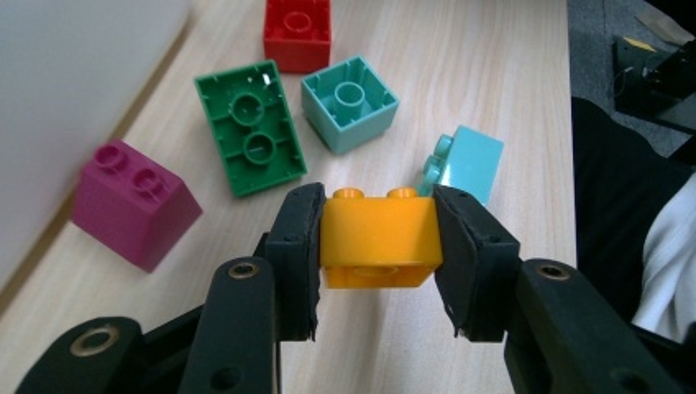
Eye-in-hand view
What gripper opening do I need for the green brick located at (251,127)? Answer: Approx. 3.1 centimeters
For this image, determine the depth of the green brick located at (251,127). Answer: Approx. 14.7 centimeters
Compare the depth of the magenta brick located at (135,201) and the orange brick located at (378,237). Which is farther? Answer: The magenta brick
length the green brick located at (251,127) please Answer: Approx. 4.8 centimeters
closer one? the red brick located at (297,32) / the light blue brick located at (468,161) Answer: The light blue brick
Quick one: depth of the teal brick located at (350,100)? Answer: Approx. 16.4 centimeters
